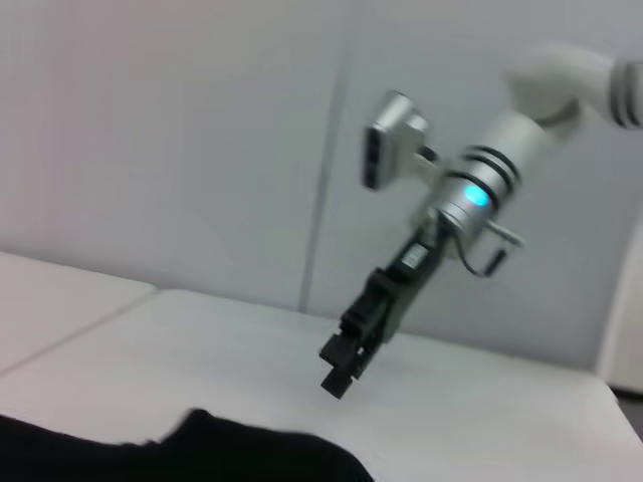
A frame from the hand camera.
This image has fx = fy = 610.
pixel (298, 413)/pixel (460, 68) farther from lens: pixel (460, 68)
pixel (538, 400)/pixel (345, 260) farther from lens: pixel (345, 260)
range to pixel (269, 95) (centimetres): 80.9
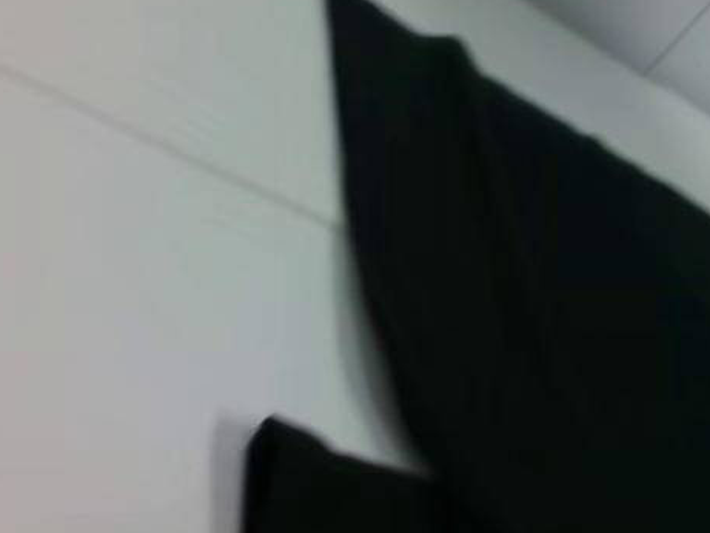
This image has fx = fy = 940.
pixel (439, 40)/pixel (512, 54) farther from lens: pixel (512, 54)
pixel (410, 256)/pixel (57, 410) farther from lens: pixel (410, 256)
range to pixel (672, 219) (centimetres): 70.1
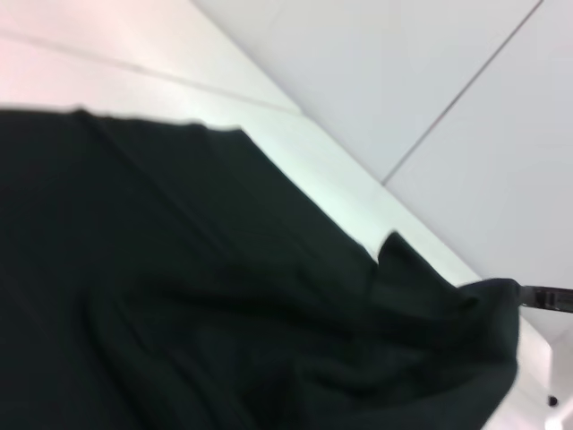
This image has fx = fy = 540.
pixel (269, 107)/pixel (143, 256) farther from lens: pixel (269, 107)
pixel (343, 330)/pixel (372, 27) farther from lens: pixel (372, 27)
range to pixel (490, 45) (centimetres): 92.7
